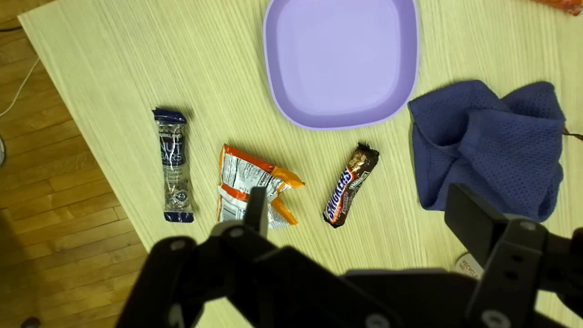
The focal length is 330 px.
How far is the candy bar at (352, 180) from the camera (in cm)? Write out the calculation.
Real size ≈ 12.0 cm
Edges: (329, 223), (370, 148)
Size in the image = √((370 − 329)² + (223 − 148)²) = 85 px
Depth = focal length × real size ÷ size in the image = 330 × 12.0 ÷ 85 = 46.6 cm
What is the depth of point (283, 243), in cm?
51.5
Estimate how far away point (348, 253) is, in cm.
52.0
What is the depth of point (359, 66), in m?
0.433
